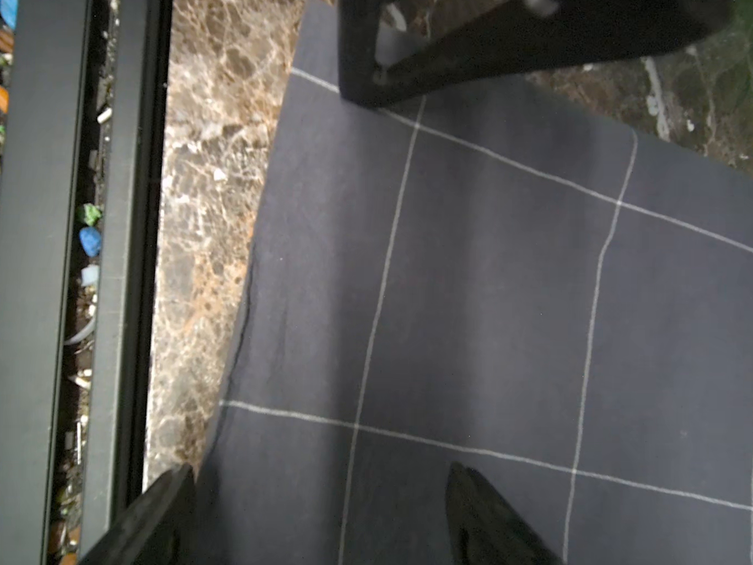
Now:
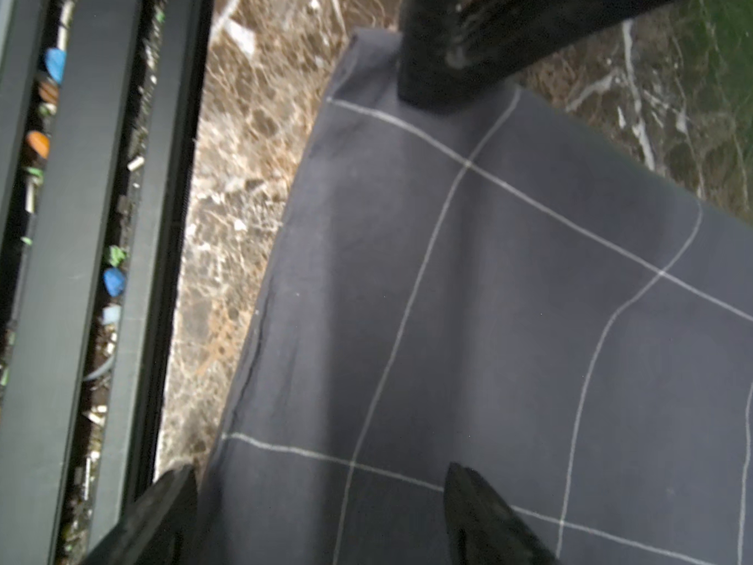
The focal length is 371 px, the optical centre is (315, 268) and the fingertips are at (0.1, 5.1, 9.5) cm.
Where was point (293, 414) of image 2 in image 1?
[289, 377]
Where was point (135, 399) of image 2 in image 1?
[121, 360]
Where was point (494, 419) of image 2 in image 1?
[497, 370]
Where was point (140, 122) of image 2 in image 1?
[107, 70]
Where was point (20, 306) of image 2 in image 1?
out of view
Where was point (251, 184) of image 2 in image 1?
[229, 130]
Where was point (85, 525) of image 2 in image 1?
[79, 488]
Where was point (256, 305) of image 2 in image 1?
[241, 260]
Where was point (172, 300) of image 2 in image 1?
[153, 258]
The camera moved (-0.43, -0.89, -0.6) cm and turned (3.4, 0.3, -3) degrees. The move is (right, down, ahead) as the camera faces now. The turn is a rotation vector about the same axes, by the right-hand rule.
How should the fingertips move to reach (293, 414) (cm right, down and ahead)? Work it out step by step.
Same point in image 1: (289, 377)
Lens distortion: small, but non-square pixels can throw off triangulation
Depth by eye ~ 12.5 cm
Right of the camera ~ -0.7 cm
Down from the camera ~ 4.6 cm
From the fingertips = (right, down, depth) - fingertips = (-0.7, 4.6, 12.5) - (0.1, 5.1, 9.5) = (-0.8, -0.5, 3.0) cm
Is that point where the fingertips would close? no
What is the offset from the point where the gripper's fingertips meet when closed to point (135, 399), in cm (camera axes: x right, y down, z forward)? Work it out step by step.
Same point in image 1: (121, 360)
Lens distortion: small, but non-square pixels can throw off triangulation
Depth by eye ~ 11.8 cm
Right of the camera ~ -5.7 cm
Down from the camera ~ 3.9 cm
From the fingertips = (right, down, depth) - fingertips = (-5.7, 3.9, 11.8) - (0.1, 5.1, 9.5) = (-5.8, -1.2, 2.3) cm
Is that point where the fingertips would close? no
